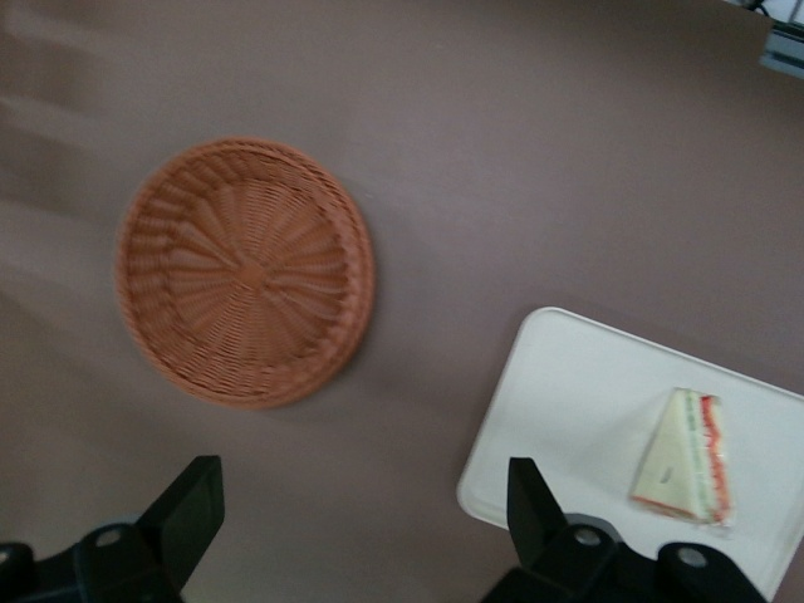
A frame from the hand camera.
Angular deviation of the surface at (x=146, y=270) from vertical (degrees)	39 degrees
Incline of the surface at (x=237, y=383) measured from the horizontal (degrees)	50 degrees
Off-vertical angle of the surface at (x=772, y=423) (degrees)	89 degrees
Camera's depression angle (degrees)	84 degrees
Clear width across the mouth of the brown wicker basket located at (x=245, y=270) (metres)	0.274 meters
